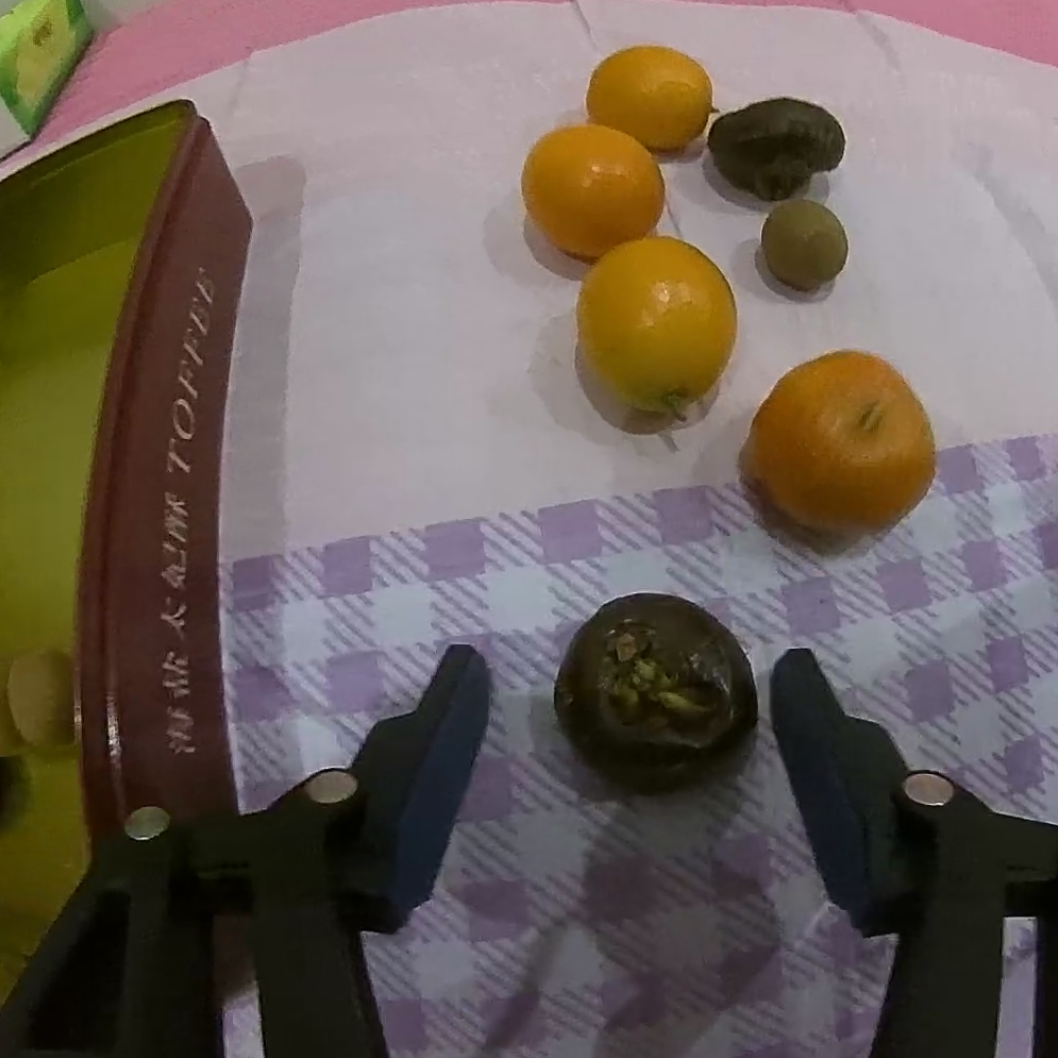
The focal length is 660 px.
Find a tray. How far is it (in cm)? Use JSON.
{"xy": [95, 267], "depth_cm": 16.6}
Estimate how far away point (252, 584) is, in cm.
13.4
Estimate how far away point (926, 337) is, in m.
0.174
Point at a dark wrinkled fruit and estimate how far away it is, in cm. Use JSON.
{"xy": [656, 699], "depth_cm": 11.1}
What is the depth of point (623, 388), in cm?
14.0
